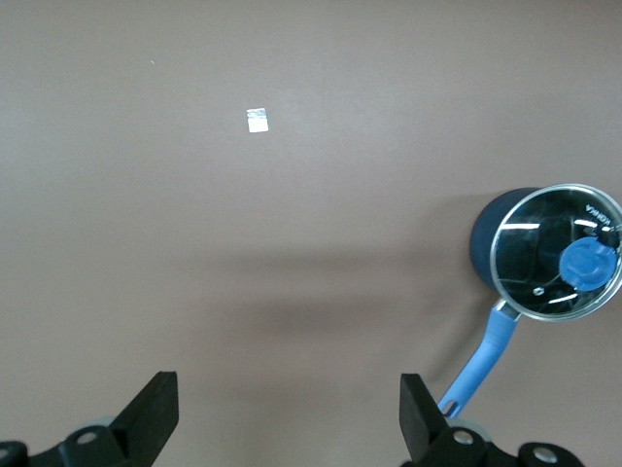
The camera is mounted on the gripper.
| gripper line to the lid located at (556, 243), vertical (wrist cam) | 3 centimeters up |
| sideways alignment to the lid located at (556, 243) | 30 centimeters right |
